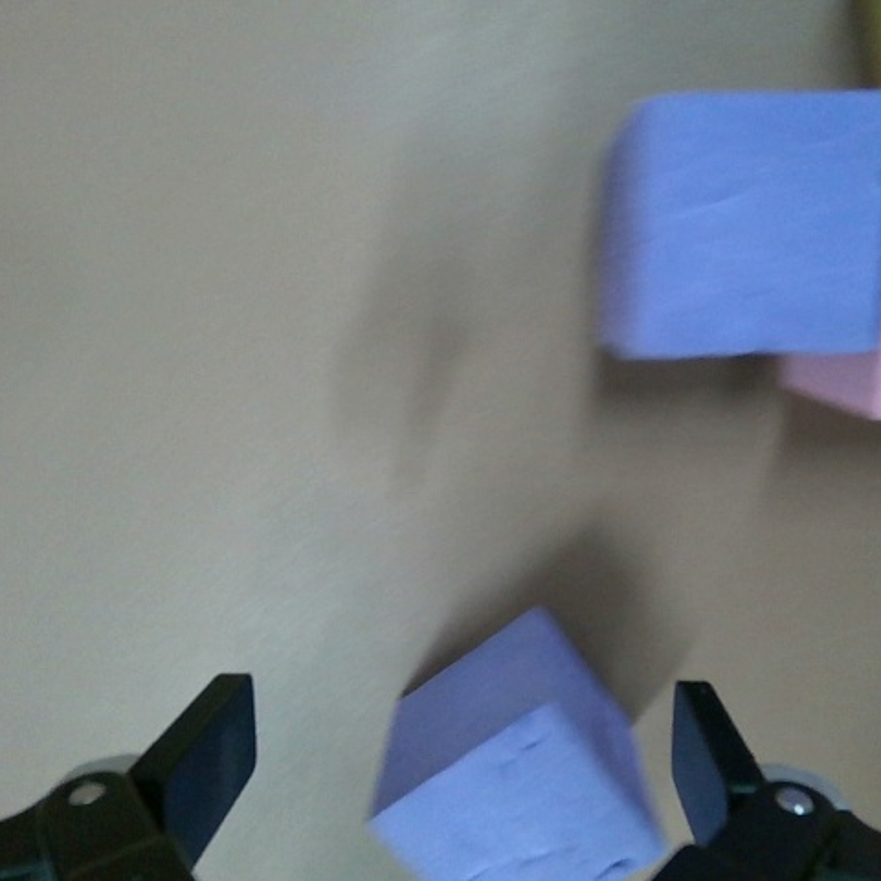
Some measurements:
lateral and vertical gripper move to the tilted purple block at x=512, y=762	Right by 0.4 in and down by 0.9 in
forward distance from the gripper tips along the gripper's pointing direction to the tilted purple block at x=512, y=762	0.9 in
